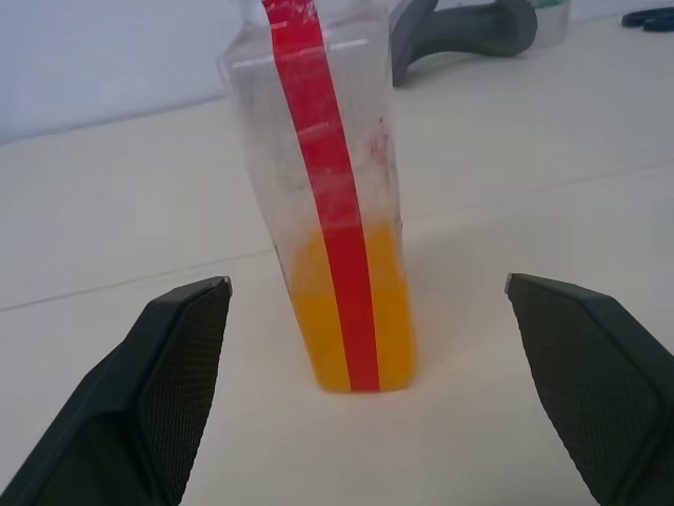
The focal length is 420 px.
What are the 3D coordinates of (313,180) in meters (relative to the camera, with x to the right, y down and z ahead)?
(-0.007, -0.023, 0.125)

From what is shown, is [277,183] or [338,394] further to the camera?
[338,394]

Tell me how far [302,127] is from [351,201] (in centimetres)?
2.7

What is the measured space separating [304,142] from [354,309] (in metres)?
0.062

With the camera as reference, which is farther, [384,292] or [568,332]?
[384,292]

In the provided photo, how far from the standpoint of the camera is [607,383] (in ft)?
0.219

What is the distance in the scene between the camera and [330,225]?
0.132m

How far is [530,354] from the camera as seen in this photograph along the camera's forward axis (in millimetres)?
93

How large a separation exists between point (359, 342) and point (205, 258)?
144mm

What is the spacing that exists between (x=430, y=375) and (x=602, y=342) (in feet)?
0.365

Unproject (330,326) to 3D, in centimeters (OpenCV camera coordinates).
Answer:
(-0.3, 2.6, 15.4)

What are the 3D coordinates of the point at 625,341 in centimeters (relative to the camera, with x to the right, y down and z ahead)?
(4.6, 1.3, 6.5)

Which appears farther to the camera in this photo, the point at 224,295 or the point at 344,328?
the point at 344,328

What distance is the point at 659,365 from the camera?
0.201ft

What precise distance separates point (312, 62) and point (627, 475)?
4.25 inches

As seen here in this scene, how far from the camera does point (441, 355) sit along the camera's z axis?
179mm

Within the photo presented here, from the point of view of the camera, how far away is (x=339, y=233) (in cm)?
13.4

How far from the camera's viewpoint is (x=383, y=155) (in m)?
0.123

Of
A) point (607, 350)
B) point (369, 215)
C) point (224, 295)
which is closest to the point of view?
point (607, 350)

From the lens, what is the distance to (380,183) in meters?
0.127

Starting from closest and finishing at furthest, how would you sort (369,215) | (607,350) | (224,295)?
1. (607,350)
2. (224,295)
3. (369,215)

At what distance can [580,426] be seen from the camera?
0.073 meters

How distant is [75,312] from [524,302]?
25.0cm
